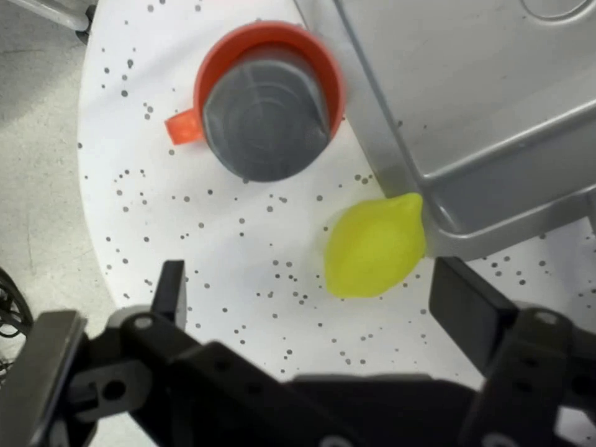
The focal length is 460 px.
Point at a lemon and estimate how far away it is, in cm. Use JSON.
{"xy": [374, 247], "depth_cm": 20.1}
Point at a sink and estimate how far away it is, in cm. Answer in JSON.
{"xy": [520, 74], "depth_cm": 24.9}
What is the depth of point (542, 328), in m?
0.111
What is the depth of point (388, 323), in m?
0.253
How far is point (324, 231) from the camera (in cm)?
23.9
